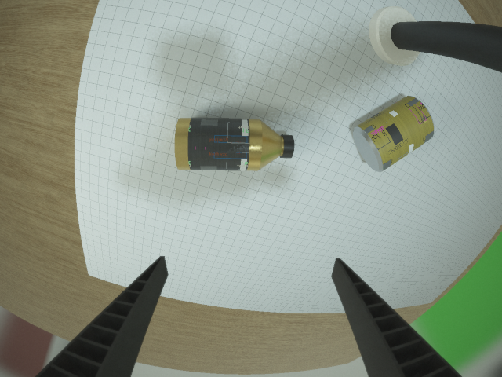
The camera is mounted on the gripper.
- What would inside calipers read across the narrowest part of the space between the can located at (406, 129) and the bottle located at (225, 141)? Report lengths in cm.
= 9
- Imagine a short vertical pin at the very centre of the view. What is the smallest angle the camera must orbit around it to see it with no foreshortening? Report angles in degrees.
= 57
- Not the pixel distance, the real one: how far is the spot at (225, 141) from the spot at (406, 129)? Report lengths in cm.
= 23
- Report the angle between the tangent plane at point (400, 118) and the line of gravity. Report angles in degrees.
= 35
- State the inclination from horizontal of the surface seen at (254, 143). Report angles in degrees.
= 25
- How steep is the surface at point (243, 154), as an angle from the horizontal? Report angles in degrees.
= 1
